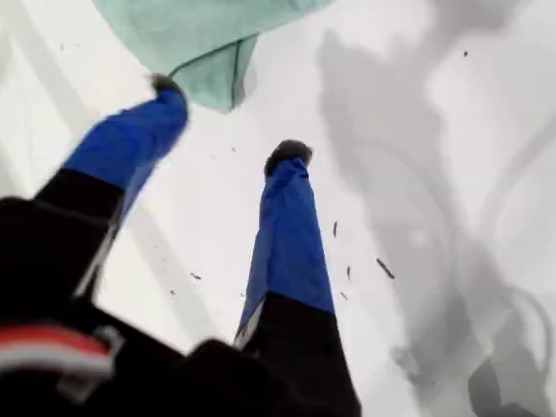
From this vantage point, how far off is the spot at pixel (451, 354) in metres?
Depth: 0.294 m.

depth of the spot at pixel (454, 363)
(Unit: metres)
I'd estimate 0.294 m.

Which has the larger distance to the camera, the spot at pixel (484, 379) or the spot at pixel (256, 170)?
Looks like the spot at pixel (256, 170).

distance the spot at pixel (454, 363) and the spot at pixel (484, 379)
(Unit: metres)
Roughly 0.018 m in a straight line.

